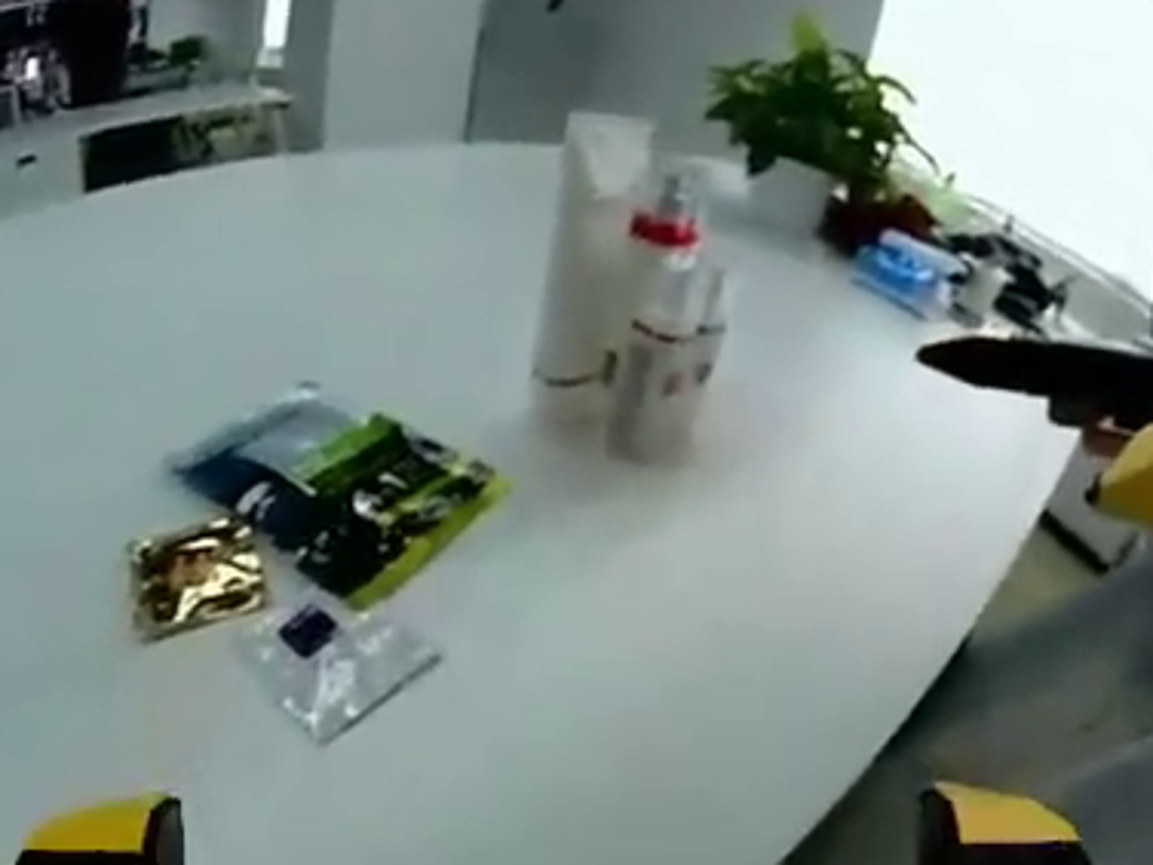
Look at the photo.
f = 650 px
(1) What's the length of the vector from the potted plant located at (814, 121) to the shorter white bottle located at (657, 397)? I need it in m. Format: JSON
Solution: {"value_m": 0.781}
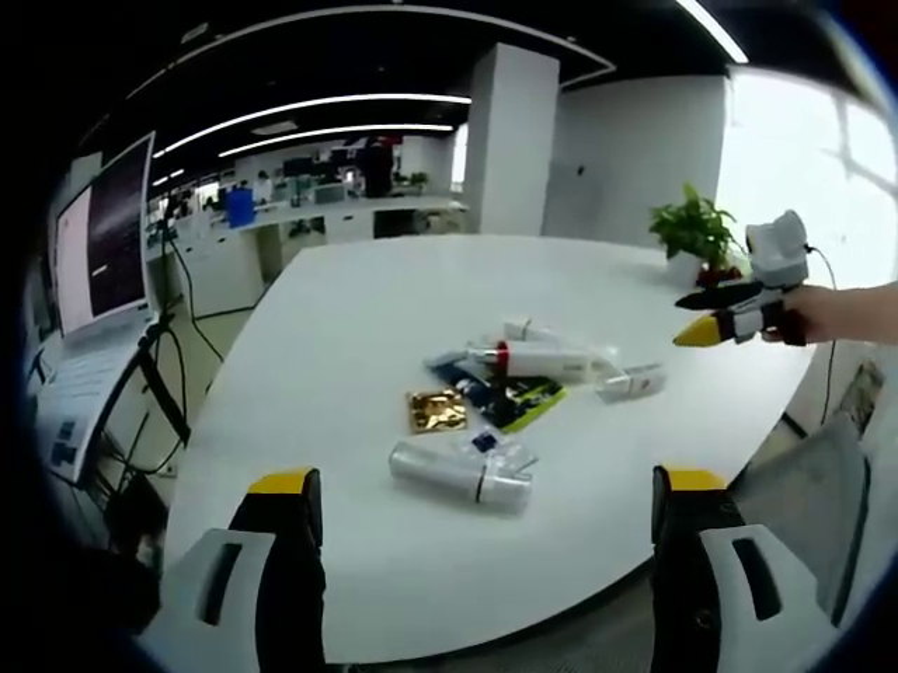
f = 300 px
(2) What's the length of the vector from the gold foil packet located at (435, 412) to the potted plant located at (693, 232)? I need it in m. Format: JSON
Solution: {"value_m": 1.012}
